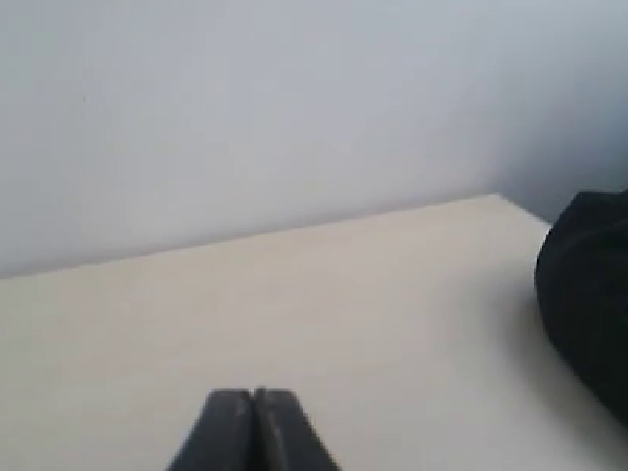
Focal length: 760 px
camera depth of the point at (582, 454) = 26in.
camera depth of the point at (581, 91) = 41in.
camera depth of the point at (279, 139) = 31in.
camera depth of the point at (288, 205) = 33in.
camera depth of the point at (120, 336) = 26in.
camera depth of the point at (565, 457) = 25in.
